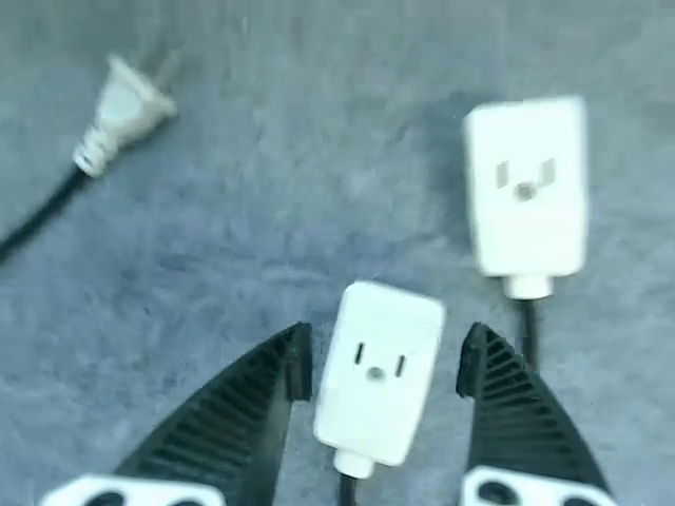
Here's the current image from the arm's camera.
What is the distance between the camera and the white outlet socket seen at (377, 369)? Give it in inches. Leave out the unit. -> 6
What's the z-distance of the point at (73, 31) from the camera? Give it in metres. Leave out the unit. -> 0.20
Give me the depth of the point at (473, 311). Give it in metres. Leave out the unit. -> 0.17
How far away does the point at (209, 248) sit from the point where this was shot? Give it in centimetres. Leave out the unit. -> 18
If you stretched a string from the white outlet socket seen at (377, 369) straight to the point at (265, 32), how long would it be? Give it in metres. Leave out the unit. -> 0.14
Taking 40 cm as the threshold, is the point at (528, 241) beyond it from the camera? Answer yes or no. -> no
